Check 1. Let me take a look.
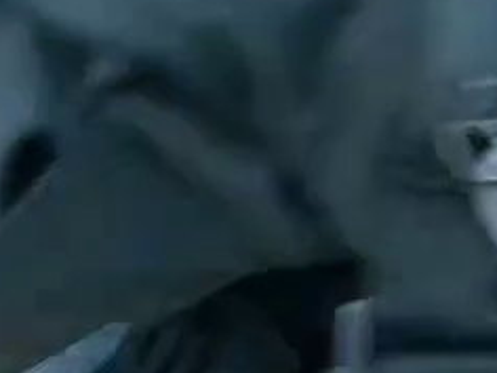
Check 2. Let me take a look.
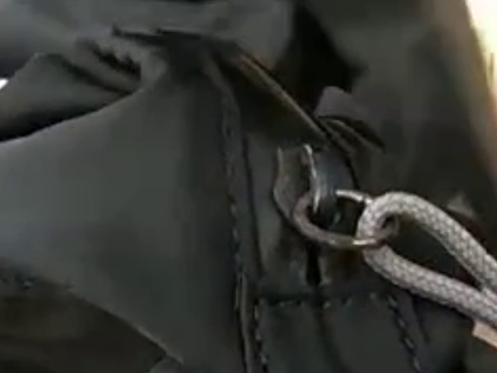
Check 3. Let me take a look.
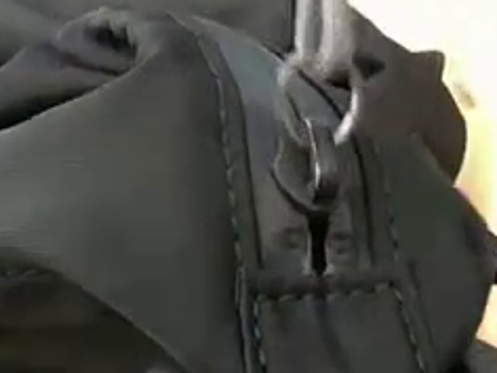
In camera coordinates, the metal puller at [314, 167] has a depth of 9.4 centimeters.
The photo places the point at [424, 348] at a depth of 8.3 centimeters.
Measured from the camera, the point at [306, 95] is 10.3 centimeters away.
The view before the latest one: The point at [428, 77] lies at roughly 10.9 centimeters from the camera.
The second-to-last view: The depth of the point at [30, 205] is 11.0 centimeters.
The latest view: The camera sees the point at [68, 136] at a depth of 11.0 centimeters.
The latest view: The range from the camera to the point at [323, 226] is 9.3 centimeters.
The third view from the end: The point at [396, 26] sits 12.6 centimeters from the camera.
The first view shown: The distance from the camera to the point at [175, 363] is 17.0 centimeters.
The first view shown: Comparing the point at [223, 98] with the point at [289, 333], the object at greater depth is the point at [289, 333].
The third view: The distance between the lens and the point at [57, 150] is 10.9 centimeters.
